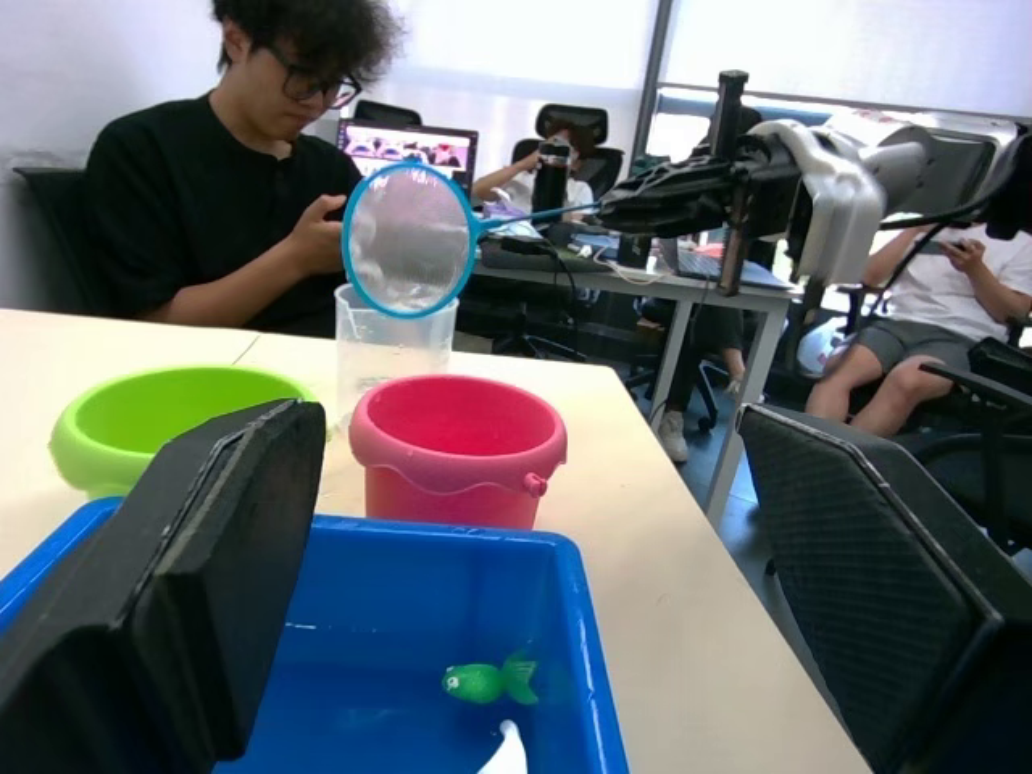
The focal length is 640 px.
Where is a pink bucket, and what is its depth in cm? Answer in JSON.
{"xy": [421, 420], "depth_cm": 38.1}
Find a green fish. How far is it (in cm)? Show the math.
Pixel: (481, 684)
Edges: (442, 680), (529, 680)
Apparent size = 529 - 442 = 87 px
Physical size ≈ 3.5 cm
Distance = focal length * physical size / apparent size = 640 * 3.5 / 87 = 25.7 cm
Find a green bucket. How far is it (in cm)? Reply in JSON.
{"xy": [131, 411], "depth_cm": 33.9}
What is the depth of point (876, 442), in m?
0.075
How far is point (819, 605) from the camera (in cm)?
7.8
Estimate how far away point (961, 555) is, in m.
0.061
